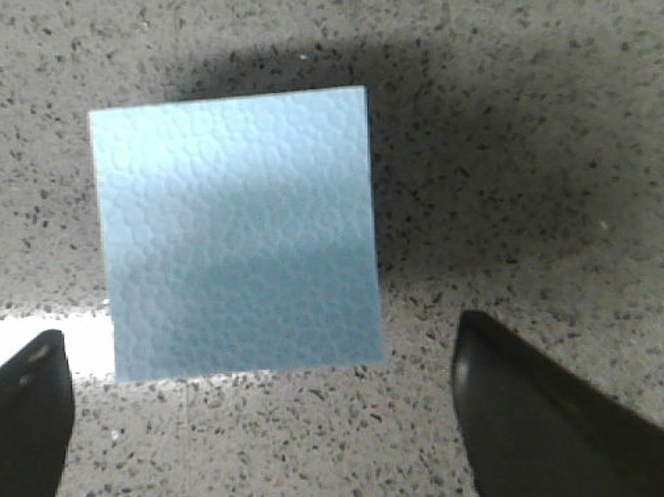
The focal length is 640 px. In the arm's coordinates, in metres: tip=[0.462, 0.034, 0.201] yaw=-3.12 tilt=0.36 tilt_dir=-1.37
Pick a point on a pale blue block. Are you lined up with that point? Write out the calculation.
Pale blue block: pixel (238, 235)
Where the gripper would land: (280, 338)
Gap right in the picture: about -0.009 m
Gap up in the picture: about 0.023 m
Picture right, in the arm's axes = (cos(yaw), sin(yaw)) = (cos(-3.12), sin(-3.12)) = (-1.000, -0.022)
Picture up, in the arm's axes = (-sin(yaw), cos(yaw)) = (0.022, -1.000)
Move = gap right * picture right + gap up * picture up = -0.009 * (-1.000, -0.022) + 0.023 * (0.022, -1.000) = (0.010, -0.023) m
New position = tip + move = (0.462, 0.034) + (0.010, -0.023) = (0.472, 0.011) m
Distance to move = sqrt(0.010^2 + (-0.023)^2) = 0.025 m
Lined up (within 0.02 m)? 0.025 >= 0.02, so no
